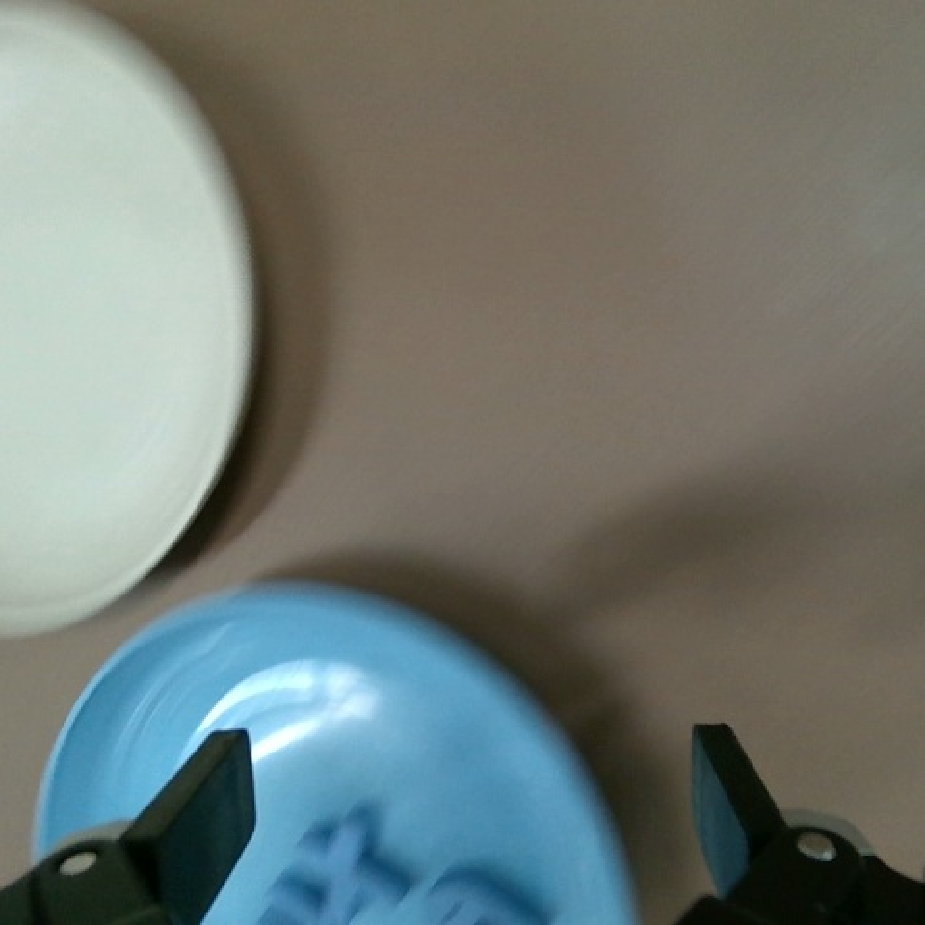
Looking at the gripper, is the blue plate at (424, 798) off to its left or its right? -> left
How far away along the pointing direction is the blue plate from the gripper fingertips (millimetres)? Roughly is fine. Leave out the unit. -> 63
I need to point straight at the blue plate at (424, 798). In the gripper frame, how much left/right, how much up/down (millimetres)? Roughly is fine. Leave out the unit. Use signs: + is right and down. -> (-20, 52)
